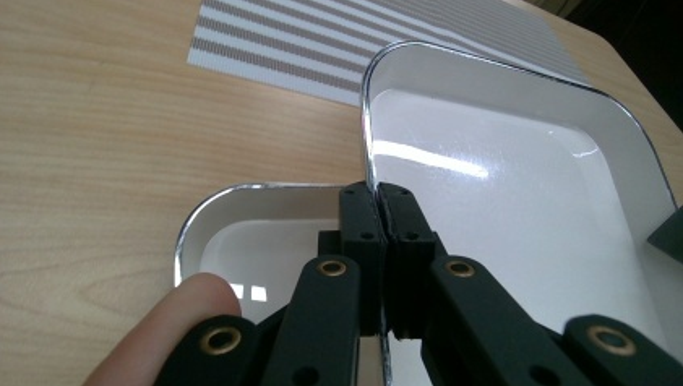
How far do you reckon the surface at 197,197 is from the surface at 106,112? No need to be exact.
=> Approx. 6 cm
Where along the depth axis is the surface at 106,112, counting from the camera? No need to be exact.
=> Approx. 16 cm
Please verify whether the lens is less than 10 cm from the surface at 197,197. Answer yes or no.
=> No
